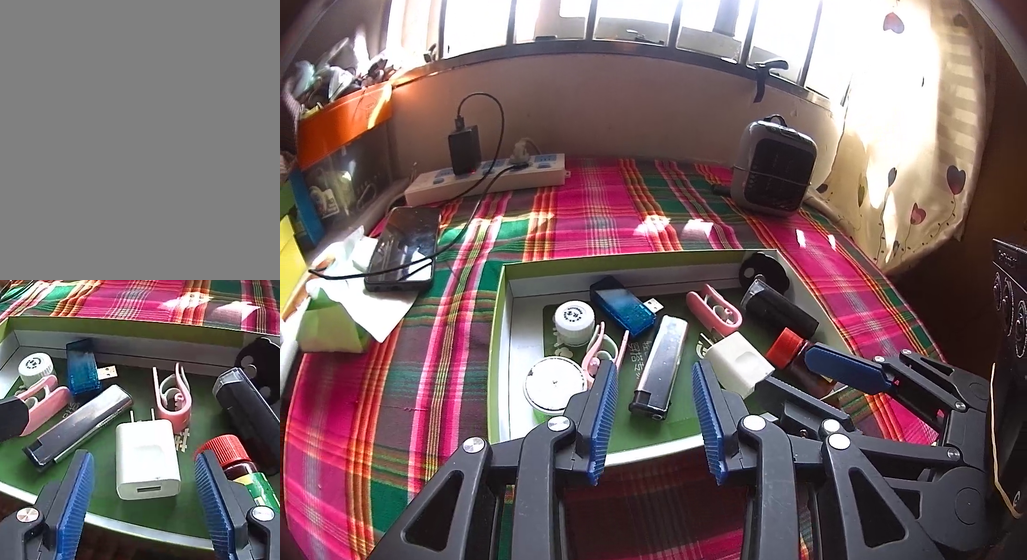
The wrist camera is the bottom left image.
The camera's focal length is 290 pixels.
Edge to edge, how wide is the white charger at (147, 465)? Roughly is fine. 32 mm
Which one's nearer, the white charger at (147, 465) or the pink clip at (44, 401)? the white charger
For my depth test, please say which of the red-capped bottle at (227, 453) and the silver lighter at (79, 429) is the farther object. the silver lighter
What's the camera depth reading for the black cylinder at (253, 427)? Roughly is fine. 151 mm
